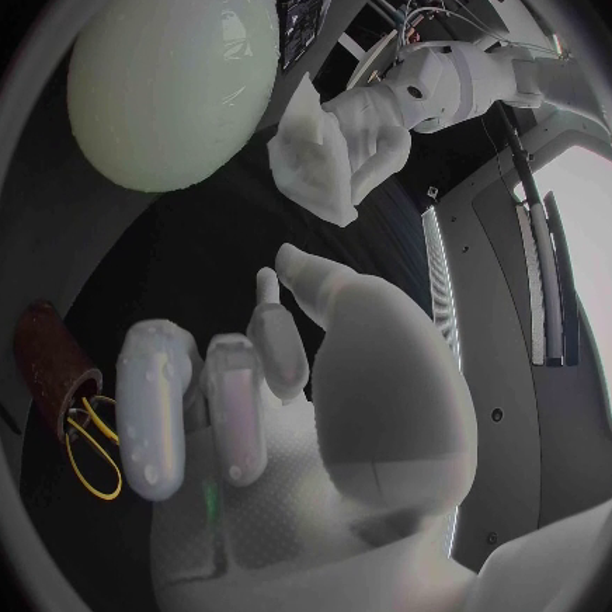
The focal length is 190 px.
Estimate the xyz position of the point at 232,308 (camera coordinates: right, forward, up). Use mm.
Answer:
(-231, 567, -4)

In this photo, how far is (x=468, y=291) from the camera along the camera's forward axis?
56.06 inches

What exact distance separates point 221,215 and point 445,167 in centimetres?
316.3

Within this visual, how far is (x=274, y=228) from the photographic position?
736mm

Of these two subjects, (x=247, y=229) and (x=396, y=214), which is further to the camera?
(x=396, y=214)

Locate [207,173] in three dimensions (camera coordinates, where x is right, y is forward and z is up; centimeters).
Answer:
(-7.5, 11.9, 8.0)

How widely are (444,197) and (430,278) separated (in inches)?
56.92

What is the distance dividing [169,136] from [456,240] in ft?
8.640

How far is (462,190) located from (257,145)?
294.5 cm

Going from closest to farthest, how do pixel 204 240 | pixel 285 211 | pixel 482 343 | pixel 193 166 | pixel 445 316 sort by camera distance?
1. pixel 193 166
2. pixel 204 240
3. pixel 285 211
4. pixel 482 343
5. pixel 445 316

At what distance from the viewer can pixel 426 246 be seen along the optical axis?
7.074 feet

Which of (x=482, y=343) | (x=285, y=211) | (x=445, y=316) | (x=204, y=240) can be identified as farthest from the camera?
(x=445, y=316)

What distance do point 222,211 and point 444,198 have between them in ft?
10.393

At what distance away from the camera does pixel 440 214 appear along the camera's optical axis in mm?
2247

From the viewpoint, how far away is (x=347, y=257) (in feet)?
3.298

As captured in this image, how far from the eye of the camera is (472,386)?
1028 mm

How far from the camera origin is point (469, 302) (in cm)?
136.7

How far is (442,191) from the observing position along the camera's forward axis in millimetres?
2296

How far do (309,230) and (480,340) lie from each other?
4.989 ft

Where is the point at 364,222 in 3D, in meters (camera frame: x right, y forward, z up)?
(0.407, 1.248, 0.476)

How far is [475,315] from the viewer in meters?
1.264

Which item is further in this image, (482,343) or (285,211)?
(482,343)
